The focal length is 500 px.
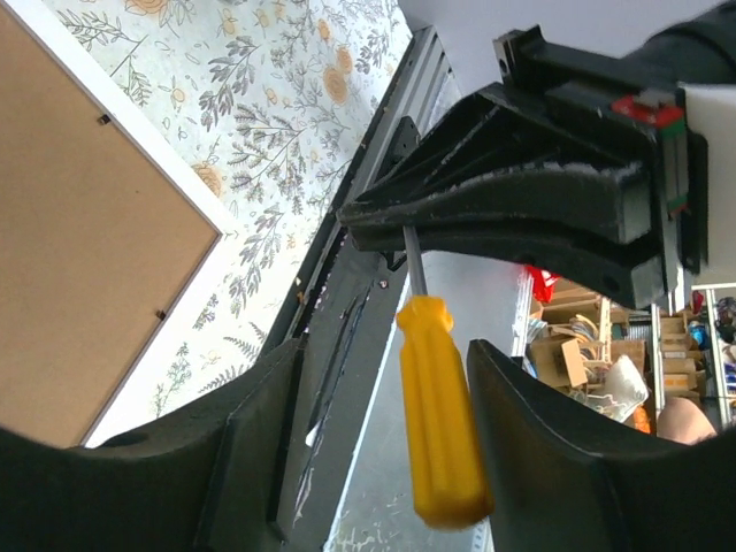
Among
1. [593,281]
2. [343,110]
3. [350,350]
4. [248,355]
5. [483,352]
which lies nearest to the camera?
[483,352]

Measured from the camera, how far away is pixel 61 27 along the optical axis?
27.5 cm

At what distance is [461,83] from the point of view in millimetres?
826

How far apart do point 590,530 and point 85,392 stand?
276 millimetres

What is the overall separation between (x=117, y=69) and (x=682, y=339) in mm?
4453

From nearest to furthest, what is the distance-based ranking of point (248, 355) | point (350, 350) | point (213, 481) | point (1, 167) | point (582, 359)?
point (213, 481)
point (1, 167)
point (248, 355)
point (350, 350)
point (582, 359)

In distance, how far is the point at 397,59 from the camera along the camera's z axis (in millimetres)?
652

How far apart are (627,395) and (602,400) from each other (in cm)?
17.7

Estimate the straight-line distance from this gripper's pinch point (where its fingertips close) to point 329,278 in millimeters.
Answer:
338

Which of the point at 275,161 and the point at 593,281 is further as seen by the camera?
the point at 275,161

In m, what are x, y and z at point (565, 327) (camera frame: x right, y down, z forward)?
(1.413, 0.366, 3.453)

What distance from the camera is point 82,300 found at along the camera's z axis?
27.1 centimetres

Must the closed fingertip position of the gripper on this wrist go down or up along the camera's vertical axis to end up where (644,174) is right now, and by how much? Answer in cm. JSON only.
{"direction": "up", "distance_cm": 4.8}

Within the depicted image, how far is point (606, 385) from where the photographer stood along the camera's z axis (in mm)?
3229

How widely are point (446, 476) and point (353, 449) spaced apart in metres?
0.400

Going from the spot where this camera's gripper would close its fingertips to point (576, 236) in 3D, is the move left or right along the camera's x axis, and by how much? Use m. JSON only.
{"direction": "right", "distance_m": 0.061}

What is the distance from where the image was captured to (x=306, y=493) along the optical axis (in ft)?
1.379

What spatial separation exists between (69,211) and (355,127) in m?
0.343

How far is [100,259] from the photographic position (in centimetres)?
28.2

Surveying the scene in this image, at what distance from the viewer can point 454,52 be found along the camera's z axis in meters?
0.787

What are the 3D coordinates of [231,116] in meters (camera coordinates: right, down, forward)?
(-0.108, -0.127, 0.403)

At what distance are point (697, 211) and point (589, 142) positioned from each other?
3.7cm

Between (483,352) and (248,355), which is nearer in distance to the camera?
(483,352)

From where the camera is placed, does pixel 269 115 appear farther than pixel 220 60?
Yes

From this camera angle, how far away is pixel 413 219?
0.189m

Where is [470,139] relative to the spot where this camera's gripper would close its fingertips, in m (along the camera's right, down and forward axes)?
(0.033, -0.073, 0.040)

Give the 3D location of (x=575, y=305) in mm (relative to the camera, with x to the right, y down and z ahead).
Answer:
(1582, 223, 3669)
